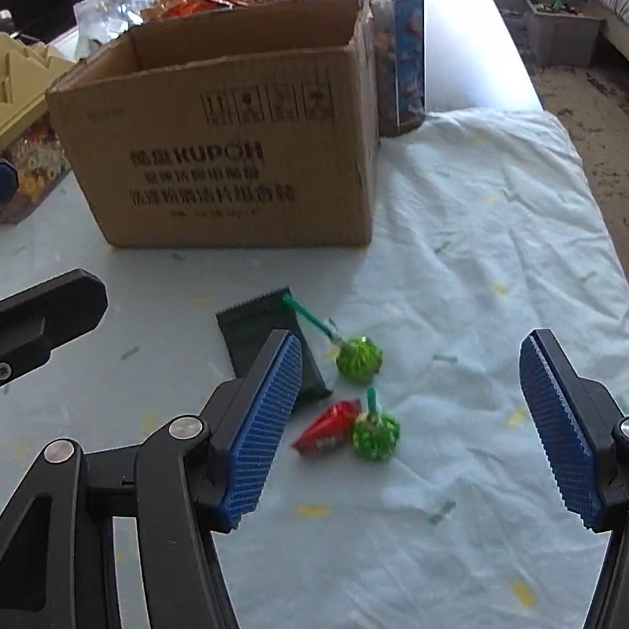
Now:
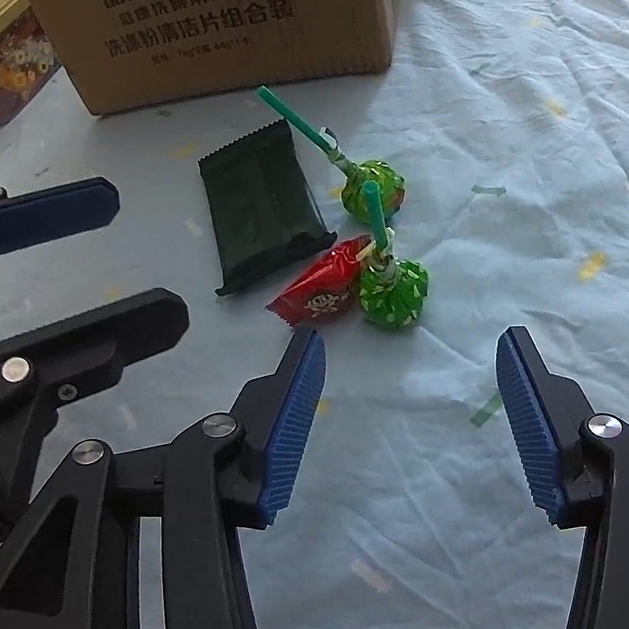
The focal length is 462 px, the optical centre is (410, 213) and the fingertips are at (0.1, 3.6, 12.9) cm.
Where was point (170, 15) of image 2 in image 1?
[190, 182]
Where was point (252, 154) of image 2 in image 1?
[261, 315]
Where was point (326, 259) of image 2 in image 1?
[329, 413]
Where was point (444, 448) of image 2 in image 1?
[410, 538]
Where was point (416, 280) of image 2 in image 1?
[392, 429]
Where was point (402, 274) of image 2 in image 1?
[382, 424]
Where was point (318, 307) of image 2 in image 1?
[323, 444]
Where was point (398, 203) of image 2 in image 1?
[377, 368]
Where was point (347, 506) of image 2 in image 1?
[345, 575]
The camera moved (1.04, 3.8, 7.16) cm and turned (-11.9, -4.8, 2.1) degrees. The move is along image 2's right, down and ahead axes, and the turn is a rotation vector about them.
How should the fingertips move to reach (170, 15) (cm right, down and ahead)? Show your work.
Same point in image 1: (190, 182)
Lens distortion: too large to triangulate
Depth by eye ≈ 22.4 cm
Right of the camera ≈ -14.0 cm
Down from the camera ≈ -11.5 cm
Offset = (right, down, depth) - fingertips = (-14.0, -11.5, 22.4) - (0.1, 3.6, 12.9) = (-14.1, -15.1, 9.5) cm
Would closing now pinch that exact spot? no
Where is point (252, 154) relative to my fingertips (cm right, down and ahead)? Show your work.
Same point in image 1: (261, 315)
Lens distortion: too large to triangulate
Depth by eye ≈ 22.0 cm
Right of the camera ≈ -7.9 cm
Down from the camera ≈ -3.0 cm
Offset = (right, down, depth) - fingertips = (-7.9, -3.0, 22.0) - (0.1, 3.6, 12.9) = (-8.0, -6.6, 9.1) cm
Would closing now pinch that exact spot? no
